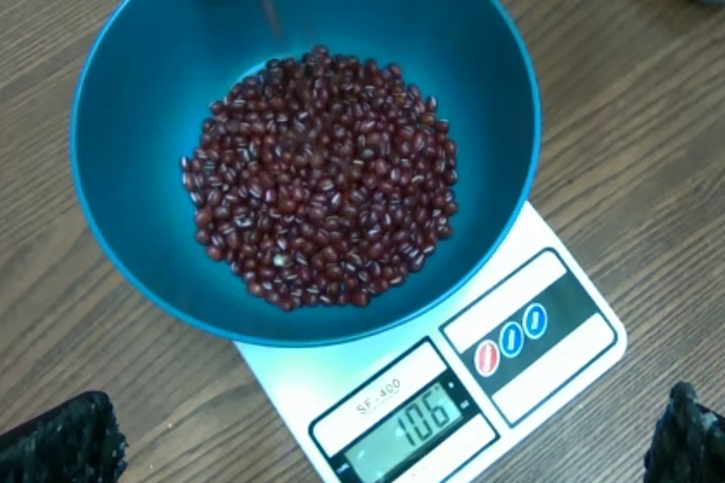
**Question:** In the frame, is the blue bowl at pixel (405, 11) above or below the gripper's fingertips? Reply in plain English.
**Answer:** In the frame, the blue bowl at pixel (405, 11) is above the gripper's fingertips.

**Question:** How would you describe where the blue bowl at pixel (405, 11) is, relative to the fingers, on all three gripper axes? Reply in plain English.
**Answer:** The fingertips need to go 0.5 centimetres to the right, 4.8 centimetres up and 19.6 centimetres forward.

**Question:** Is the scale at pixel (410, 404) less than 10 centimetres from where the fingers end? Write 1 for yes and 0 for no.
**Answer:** 0

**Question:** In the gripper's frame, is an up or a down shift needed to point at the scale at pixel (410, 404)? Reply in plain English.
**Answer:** In the end effector's frame, pointing straight at the scale at pixel (410, 404) requires the gripper to move down.

